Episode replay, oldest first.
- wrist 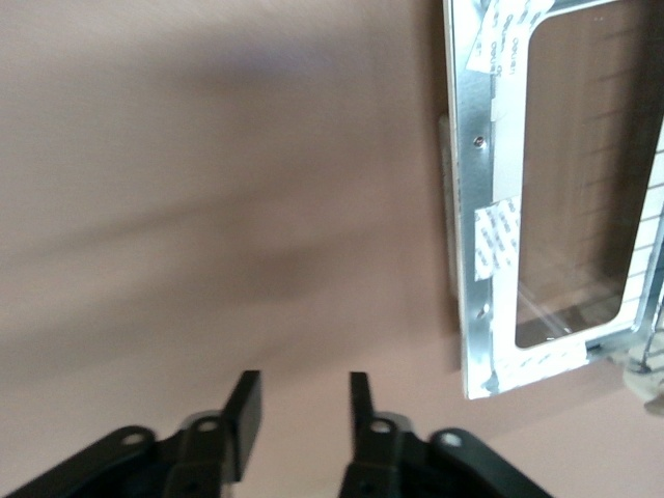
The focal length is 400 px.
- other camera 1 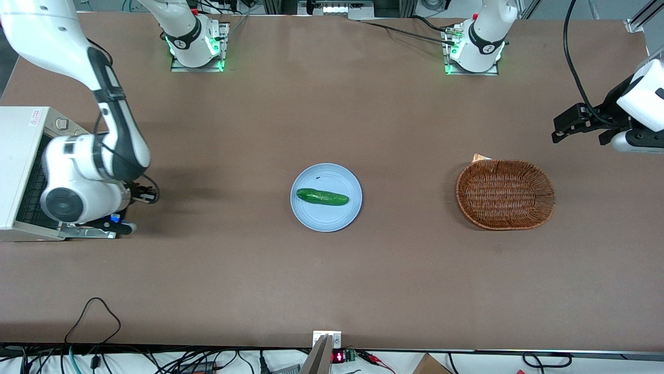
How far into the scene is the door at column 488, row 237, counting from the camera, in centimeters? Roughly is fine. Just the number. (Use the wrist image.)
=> 24
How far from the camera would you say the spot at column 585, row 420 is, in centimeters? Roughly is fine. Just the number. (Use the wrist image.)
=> 44
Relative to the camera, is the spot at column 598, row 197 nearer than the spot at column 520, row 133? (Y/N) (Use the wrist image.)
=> N
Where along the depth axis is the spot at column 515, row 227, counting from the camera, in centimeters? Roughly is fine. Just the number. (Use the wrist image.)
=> 24
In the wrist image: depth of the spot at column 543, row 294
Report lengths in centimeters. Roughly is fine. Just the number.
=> 33
